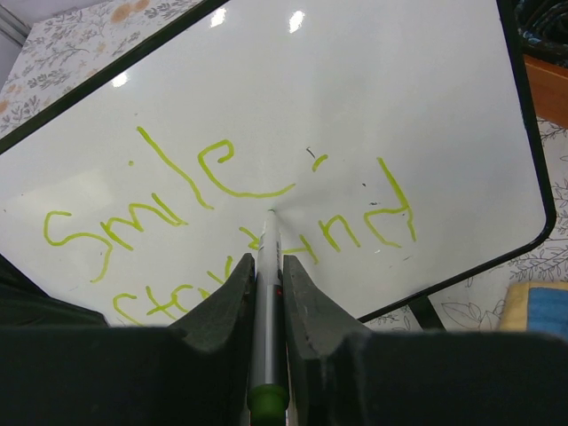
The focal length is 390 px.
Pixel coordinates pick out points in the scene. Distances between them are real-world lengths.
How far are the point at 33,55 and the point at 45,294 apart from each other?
1.937 feet

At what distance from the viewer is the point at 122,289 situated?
24.0 centimetres

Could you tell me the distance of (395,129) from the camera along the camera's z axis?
197mm

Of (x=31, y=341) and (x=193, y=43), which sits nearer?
(x=31, y=341)

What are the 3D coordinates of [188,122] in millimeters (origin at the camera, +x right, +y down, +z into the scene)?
(-48, -45, 191)

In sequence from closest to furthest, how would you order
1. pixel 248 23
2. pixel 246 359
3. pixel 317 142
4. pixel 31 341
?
1. pixel 31 341
2. pixel 246 359
3. pixel 248 23
4. pixel 317 142

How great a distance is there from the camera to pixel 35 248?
0.224 metres

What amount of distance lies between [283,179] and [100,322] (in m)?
0.155

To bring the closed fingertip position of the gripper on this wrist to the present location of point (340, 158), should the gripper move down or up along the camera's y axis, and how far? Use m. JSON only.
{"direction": "up", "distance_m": 0.049}

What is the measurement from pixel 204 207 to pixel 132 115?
0.198ft

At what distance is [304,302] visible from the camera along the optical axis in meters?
0.096

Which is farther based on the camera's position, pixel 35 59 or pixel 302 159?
pixel 35 59

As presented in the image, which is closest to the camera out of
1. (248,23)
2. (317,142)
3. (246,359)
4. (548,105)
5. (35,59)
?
(246,359)

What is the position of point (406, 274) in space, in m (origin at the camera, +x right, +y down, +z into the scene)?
(0.077, 0.039, 0.241)

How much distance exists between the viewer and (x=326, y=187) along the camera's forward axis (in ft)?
0.693

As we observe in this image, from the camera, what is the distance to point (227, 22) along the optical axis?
0.561 feet

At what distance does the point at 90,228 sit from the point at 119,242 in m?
0.018

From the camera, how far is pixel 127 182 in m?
0.206

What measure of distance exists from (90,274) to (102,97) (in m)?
0.112

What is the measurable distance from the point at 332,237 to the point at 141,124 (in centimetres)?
12.1

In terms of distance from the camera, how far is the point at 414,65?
0.183 m

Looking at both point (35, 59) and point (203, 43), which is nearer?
point (203, 43)

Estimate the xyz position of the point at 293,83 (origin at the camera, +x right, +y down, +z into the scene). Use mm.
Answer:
(4, -62, 185)

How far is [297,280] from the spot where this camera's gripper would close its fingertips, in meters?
0.037

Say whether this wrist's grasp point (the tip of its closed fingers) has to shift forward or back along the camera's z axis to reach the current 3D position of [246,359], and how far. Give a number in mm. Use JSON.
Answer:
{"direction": "back", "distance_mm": 58}

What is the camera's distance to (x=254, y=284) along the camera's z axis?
120mm

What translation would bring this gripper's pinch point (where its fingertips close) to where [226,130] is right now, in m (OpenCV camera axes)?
(-0.024, -0.062, 0.045)
